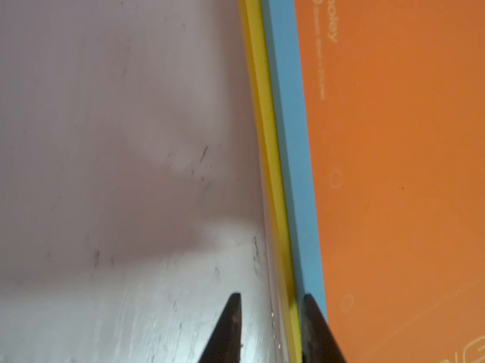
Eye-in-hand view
- TCP advance needed to reach the orange notebook at (390,18): 6.1cm.
- side shift to align with the orange notebook at (390,18): 4.8cm to the right.
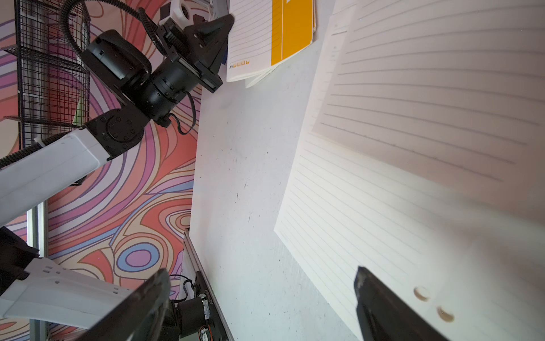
- TCP advance needed to reach the notebook at (457,256): 1.6cm.
- side shift to align with the page at (434,102): 10.6cm to the right.
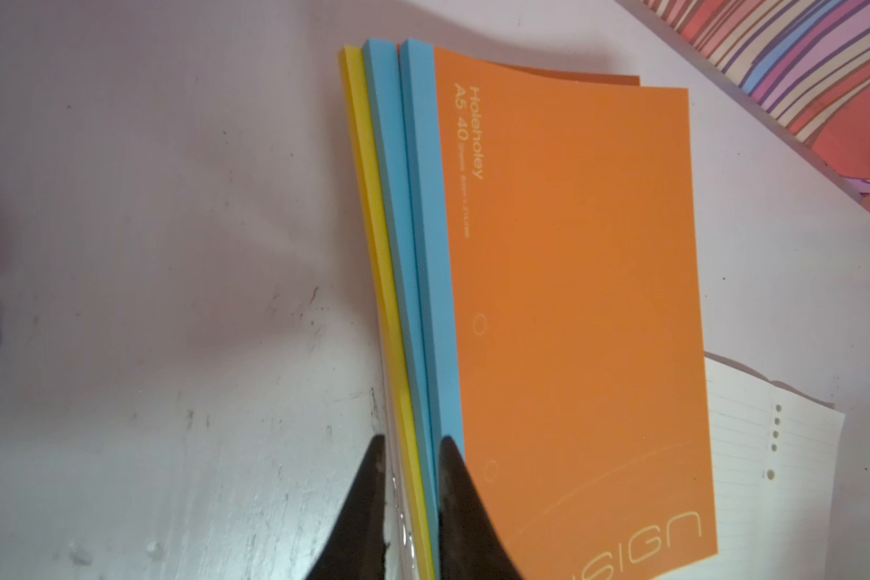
- TCP advance needed to reach the orange notebook at (565,292): 5.7cm.
- side shift to align with the orange notebook at (565,292): 6.1cm to the right.
